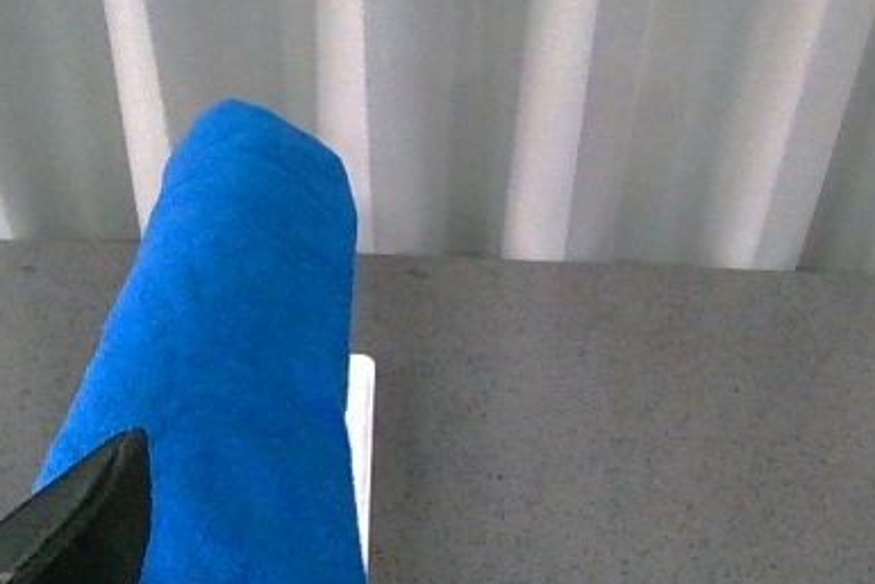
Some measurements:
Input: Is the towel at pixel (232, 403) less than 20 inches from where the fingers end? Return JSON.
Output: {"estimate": true}
